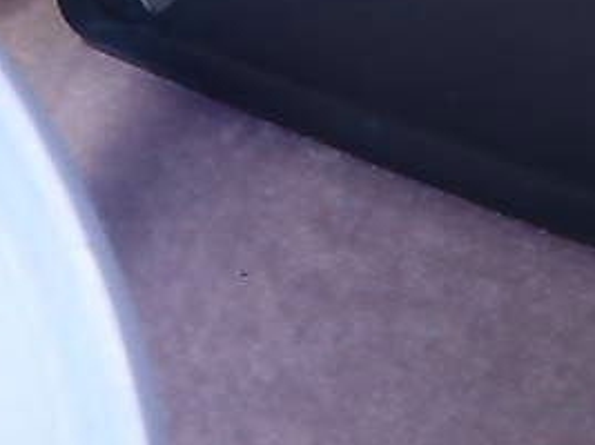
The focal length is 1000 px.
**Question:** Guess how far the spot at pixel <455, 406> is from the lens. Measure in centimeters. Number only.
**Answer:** 28.3

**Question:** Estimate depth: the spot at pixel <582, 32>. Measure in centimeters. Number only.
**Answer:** 30.2

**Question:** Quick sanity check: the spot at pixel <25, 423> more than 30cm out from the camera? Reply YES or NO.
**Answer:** NO.

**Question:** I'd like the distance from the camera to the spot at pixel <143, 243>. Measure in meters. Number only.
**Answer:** 0.319

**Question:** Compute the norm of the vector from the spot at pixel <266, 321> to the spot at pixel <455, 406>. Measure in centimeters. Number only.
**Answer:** 6.0

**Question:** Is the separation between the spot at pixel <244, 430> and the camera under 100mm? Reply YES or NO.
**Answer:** NO.

